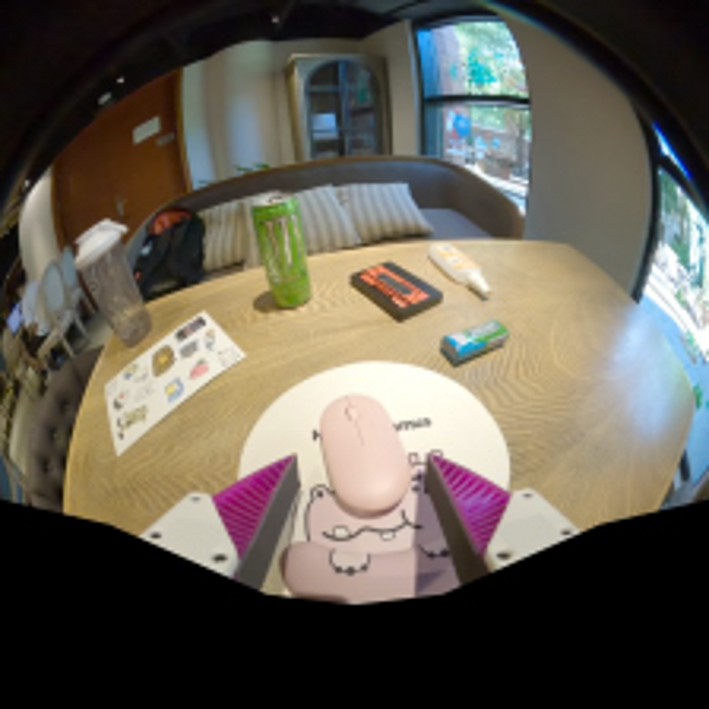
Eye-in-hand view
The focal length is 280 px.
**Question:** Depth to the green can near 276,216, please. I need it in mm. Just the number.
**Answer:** 280

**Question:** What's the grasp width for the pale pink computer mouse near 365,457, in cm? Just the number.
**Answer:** 5.7

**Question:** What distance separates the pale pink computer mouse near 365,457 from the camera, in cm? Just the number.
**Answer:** 19.1

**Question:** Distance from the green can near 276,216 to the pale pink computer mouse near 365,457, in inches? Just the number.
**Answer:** 10.5

